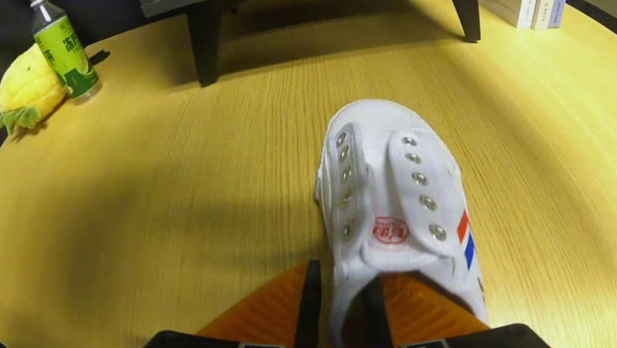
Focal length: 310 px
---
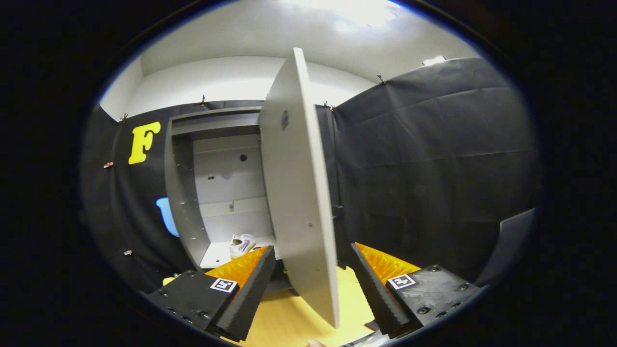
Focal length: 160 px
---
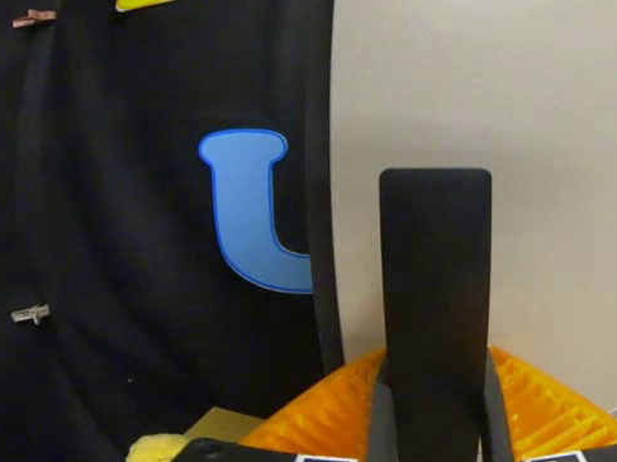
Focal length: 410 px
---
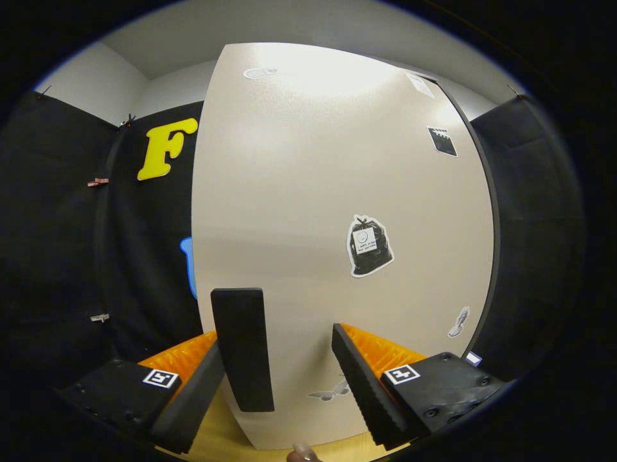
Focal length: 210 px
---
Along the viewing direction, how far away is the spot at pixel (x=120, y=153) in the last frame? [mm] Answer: approximately 641 millimeters
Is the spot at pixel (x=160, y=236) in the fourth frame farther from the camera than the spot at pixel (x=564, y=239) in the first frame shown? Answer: yes
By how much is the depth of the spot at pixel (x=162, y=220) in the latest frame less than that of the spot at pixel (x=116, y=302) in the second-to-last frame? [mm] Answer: 131 millimeters
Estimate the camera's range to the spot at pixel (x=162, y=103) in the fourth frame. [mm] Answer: approximately 701 millimeters
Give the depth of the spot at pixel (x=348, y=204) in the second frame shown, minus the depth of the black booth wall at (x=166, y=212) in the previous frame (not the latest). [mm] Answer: 503 millimeters
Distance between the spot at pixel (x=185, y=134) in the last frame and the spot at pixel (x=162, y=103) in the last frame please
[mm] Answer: approximately 394 millimeters
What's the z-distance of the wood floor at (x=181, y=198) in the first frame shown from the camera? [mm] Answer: approximately 248 millimeters
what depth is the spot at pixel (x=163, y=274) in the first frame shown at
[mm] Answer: approximately 207 millimeters
